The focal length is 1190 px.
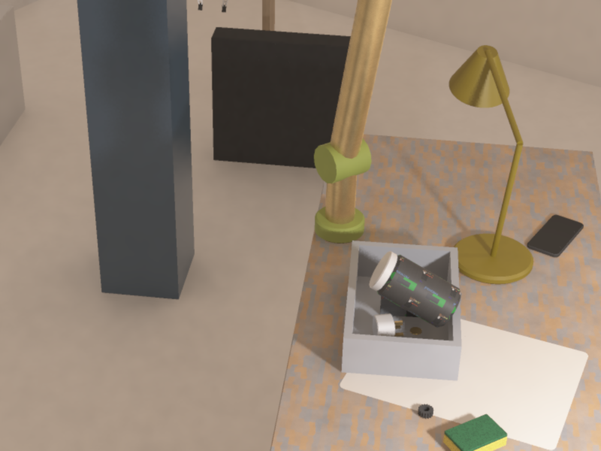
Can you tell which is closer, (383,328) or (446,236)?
(383,328)

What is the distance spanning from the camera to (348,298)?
211.2cm

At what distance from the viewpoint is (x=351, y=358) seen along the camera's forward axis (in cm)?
204.0

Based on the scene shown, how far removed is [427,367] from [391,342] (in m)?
0.082

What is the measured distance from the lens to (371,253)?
7.428 ft

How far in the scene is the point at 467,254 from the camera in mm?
2340

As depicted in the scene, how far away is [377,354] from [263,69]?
232.7cm

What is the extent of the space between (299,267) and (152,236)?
53.6 centimetres

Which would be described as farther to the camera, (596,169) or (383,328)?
(596,169)

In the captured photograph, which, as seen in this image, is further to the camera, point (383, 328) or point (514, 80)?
point (514, 80)

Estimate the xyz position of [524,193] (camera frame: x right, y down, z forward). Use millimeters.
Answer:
(485, -69, 2574)

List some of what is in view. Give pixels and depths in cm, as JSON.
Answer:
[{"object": "sponge", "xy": [475, 435], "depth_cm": 189.6}, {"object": "jar", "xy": [415, 289], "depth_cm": 204.5}]

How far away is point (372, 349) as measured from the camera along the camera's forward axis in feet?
6.646

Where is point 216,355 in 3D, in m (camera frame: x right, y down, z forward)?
(-0.245, 0.382, 3.482)

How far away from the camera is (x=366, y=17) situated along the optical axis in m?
2.090

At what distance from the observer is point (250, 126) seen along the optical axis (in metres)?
4.341

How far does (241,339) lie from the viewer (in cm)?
354.9

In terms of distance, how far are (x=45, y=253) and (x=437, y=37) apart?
227.4 cm
